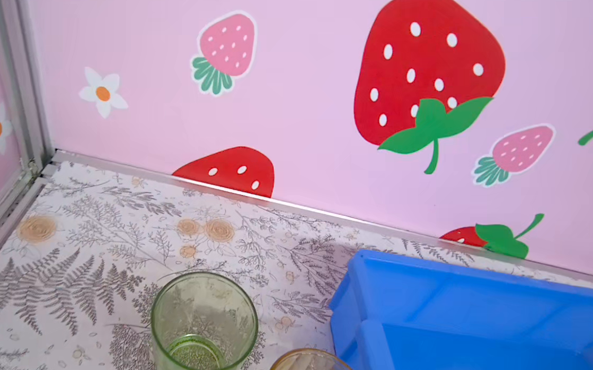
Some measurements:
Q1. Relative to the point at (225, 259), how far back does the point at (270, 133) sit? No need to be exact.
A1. by 8 cm

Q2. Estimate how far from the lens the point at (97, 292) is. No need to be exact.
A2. It's 33 cm away.

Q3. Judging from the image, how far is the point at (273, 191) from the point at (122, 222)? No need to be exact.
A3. 23 cm

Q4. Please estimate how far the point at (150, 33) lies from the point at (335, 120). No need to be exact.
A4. I'd say 26 cm.

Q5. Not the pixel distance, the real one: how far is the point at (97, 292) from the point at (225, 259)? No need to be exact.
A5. Straight line: 15 cm.

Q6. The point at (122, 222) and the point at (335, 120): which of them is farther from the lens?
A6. The point at (335, 120), it's more distant.

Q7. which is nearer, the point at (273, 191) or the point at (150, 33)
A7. The point at (150, 33) is in front.

